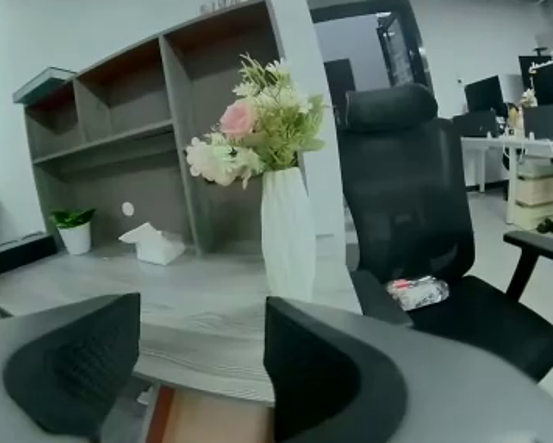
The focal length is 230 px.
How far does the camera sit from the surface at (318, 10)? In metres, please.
2.298 m.
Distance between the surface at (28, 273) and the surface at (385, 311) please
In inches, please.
34.6 in.
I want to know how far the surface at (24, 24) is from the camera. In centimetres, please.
41.8 cm.
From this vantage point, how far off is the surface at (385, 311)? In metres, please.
0.462 m.
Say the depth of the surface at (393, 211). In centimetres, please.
80.4 cm.
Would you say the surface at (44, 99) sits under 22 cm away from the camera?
Nope.
